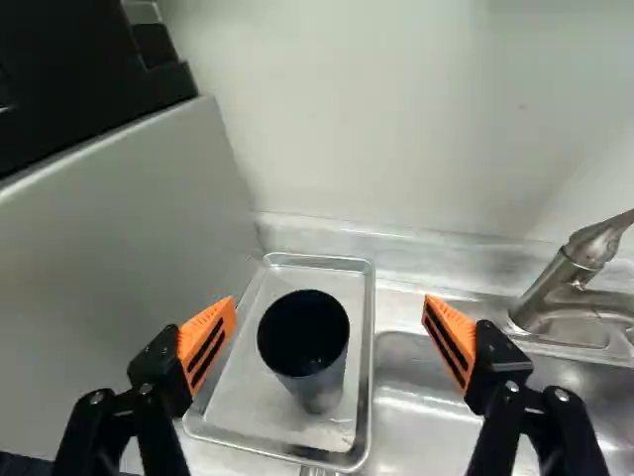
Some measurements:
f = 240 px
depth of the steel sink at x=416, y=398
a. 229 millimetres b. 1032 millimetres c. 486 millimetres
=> c. 486 millimetres
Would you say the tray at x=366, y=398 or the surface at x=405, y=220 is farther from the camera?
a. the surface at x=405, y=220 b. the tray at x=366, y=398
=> a. the surface at x=405, y=220
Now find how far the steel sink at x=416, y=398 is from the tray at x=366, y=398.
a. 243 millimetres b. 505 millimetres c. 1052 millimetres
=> a. 243 millimetres
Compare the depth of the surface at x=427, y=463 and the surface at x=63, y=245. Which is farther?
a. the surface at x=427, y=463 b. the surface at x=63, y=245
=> a. the surface at x=427, y=463
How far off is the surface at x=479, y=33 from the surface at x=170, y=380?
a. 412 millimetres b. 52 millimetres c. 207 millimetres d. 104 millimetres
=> a. 412 millimetres
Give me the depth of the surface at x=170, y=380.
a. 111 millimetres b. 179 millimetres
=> a. 111 millimetres
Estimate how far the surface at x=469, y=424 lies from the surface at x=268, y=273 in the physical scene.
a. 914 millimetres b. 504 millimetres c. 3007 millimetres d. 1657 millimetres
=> b. 504 millimetres
